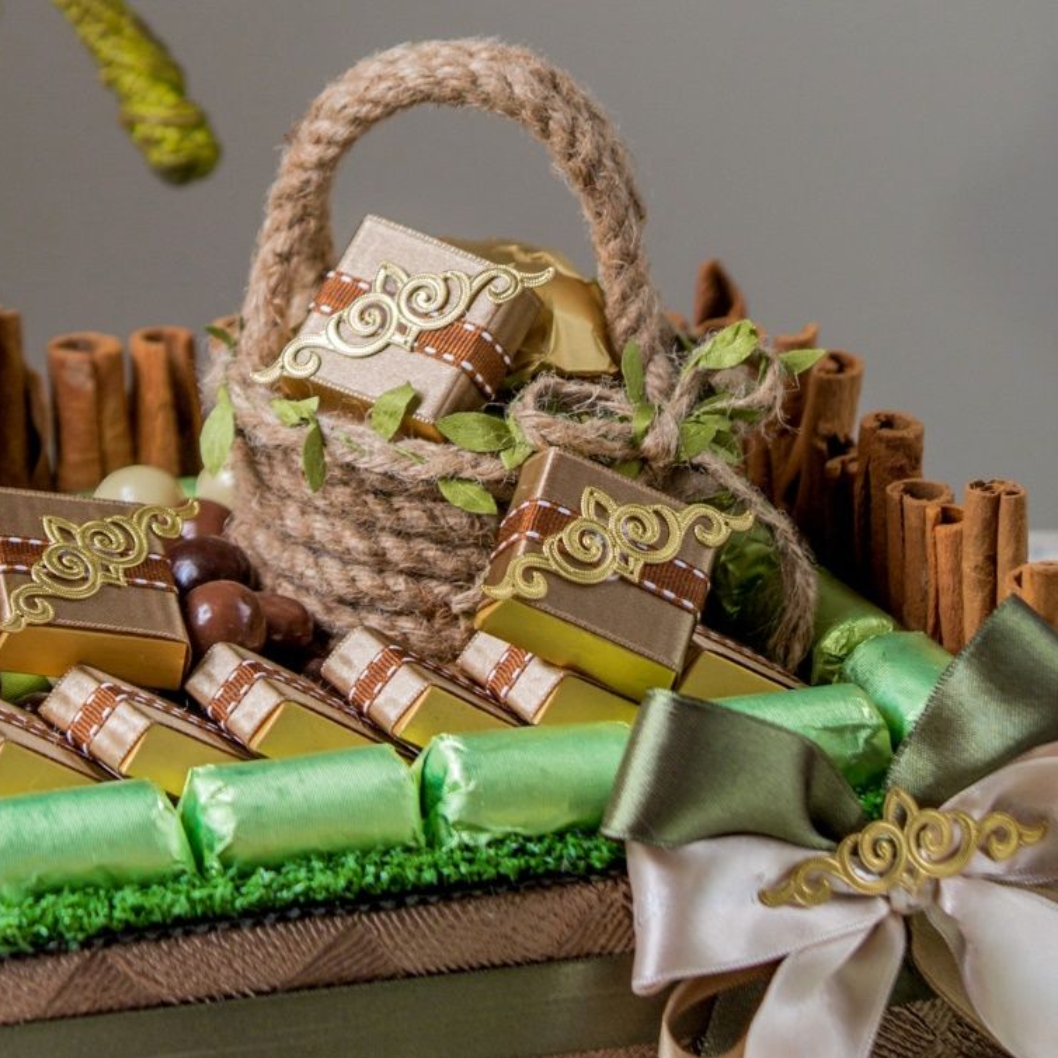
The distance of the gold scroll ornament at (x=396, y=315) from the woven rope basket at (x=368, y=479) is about 5 cm.
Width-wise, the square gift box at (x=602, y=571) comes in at 6 cm.
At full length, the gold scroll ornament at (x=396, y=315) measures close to 9 cm.
